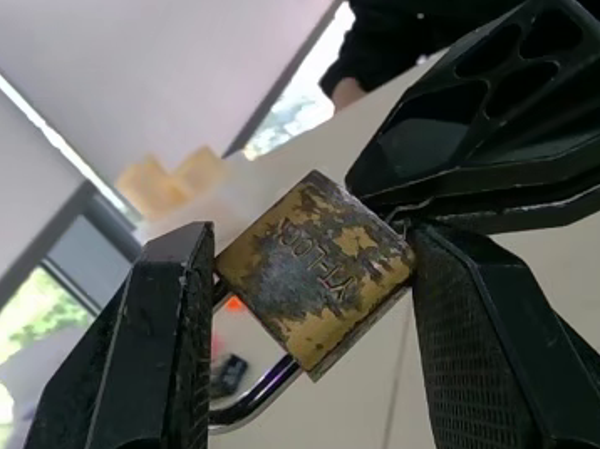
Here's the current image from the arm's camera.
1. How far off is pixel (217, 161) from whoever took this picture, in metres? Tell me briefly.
It's 0.655 meters away.
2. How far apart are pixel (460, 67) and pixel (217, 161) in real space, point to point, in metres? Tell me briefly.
About 0.566 meters, straight-line.
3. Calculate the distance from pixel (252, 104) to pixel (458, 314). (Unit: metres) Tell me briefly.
I get 1.165 meters.
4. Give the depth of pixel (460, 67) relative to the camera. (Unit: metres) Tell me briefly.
Approximately 0.100 meters.
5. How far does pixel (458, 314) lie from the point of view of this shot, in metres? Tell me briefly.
Pixel (458, 314) sits about 0.087 meters away.
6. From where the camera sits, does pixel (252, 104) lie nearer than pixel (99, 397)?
No
